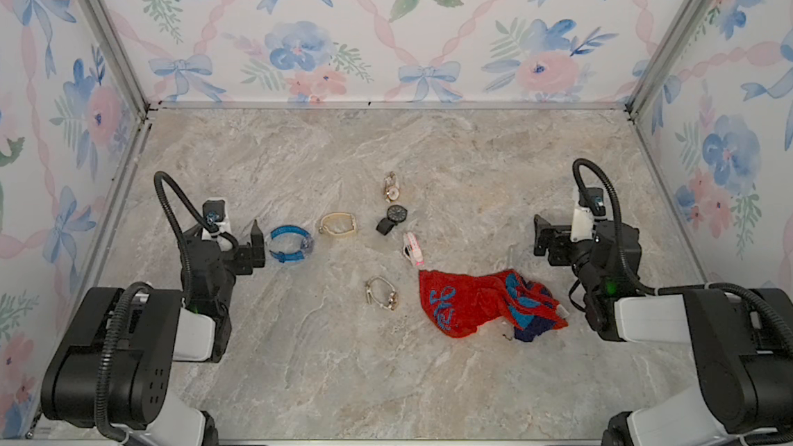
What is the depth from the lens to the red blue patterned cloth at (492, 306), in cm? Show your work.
Opposite edges: (422, 306), (562, 306)
True size ≈ 23.3 cm
Apparent size = 562 - 422 = 140 px
Focal length ≈ 520 px
Distance from the camera = focal length * true size / apparent size = 520 * 23.3 / 140 = 86.5 cm
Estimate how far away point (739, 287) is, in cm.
51.6
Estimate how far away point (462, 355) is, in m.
0.875
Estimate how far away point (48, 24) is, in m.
0.921
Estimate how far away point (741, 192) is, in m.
0.937
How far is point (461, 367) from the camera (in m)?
0.862
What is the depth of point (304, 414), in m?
0.812
